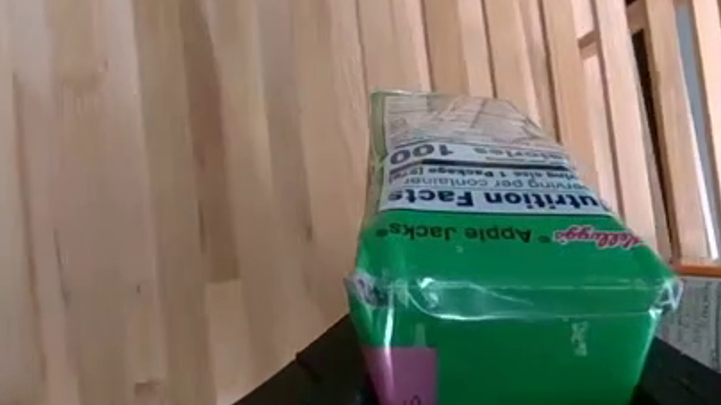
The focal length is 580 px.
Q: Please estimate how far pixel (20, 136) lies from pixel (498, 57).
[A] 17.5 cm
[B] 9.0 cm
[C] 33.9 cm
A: A
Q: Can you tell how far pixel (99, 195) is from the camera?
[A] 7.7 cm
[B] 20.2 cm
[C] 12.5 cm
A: B
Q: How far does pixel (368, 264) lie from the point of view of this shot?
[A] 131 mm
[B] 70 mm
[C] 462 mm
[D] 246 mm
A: B
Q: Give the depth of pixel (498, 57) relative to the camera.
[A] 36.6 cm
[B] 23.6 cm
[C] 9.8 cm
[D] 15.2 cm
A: B
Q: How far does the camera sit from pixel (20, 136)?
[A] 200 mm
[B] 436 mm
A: A
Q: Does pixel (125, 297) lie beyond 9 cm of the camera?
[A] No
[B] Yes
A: B
